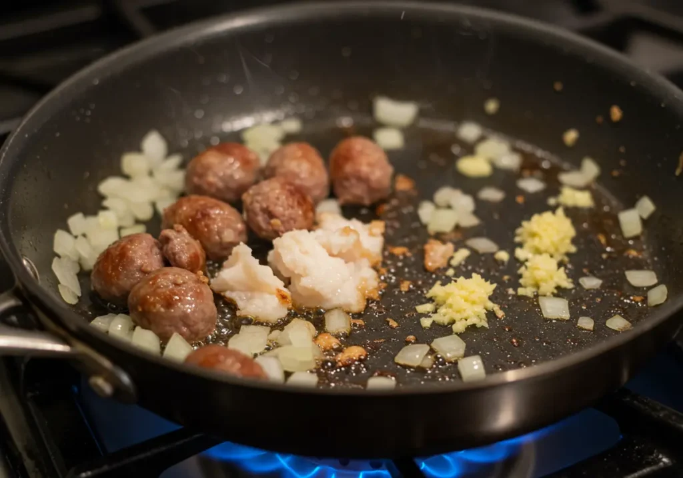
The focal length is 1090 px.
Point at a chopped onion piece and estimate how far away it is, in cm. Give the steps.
Position in the image: (394, 111)
Opposite edges: (373, 108), (417, 115)
Apparent size = sqrt((417 - 373)^2 + (115 - 108)^2) = 45 px
Real size: about 2.4 cm
Distance = focal length * real size / apparent size = 1090 * 2.4 / 45 = 58.1 cm
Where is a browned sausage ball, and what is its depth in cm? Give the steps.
Position in the image: (173, 304)
Opposite edges: (131, 293), (217, 315)
Apparent size = sqrt((217 - 131)^2 + (315 - 293)^2) = 89 px
Real size: about 3.6 cm
Distance = focal length * real size / apparent size = 1090 * 3.6 / 89 = 44.1 cm
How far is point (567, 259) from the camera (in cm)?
49.4
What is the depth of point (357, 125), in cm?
58.3
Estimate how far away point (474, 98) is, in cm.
58.0
